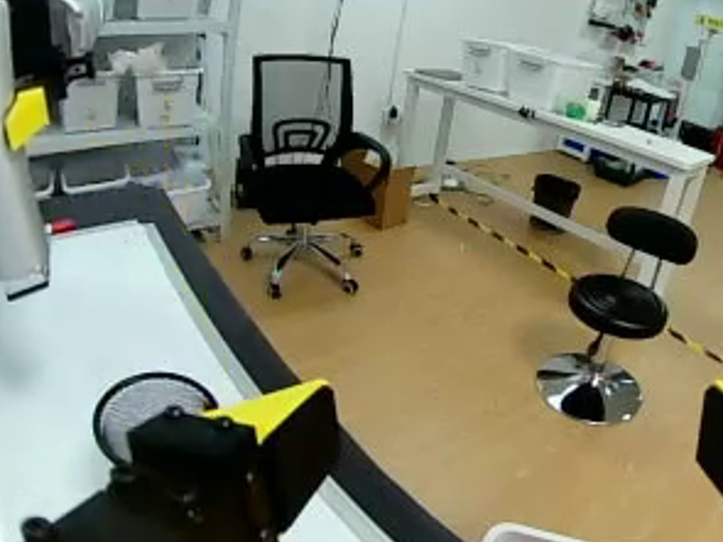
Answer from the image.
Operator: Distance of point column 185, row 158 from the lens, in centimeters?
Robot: Close to 236.1 centimeters.
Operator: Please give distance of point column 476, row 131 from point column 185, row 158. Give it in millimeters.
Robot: It comes to 2158 millimeters.
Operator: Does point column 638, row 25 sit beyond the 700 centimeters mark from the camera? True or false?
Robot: false
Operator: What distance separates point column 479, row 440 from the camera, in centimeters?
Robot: About 144.4 centimeters.
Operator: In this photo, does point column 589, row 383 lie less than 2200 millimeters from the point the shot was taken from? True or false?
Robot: true
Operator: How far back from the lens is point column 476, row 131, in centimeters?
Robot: 359.1 centimeters, roughly.
